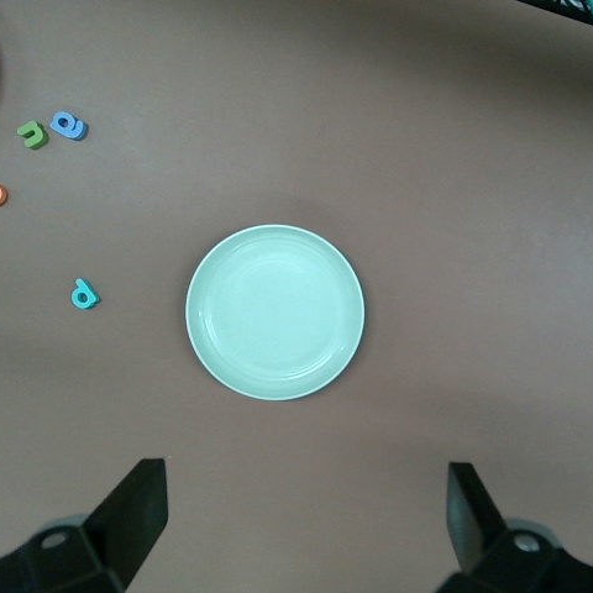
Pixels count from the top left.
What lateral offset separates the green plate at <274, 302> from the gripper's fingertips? left 6.4 centimeters
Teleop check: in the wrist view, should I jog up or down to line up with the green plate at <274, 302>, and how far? up 1.0 centimeters
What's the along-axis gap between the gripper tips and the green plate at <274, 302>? about 39.4 centimeters
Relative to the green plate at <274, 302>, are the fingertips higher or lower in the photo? lower
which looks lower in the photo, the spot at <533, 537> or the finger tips the spot at <533, 537>
